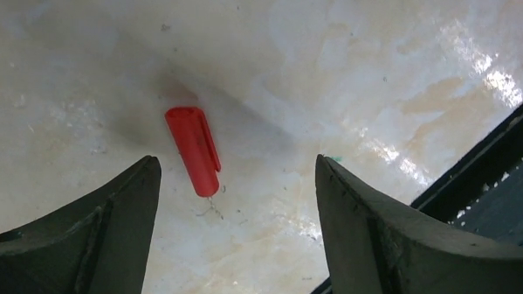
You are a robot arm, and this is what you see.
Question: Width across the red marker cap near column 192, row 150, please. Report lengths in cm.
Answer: About 1.5 centimetres

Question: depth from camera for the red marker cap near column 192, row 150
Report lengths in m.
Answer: About 0.156 metres

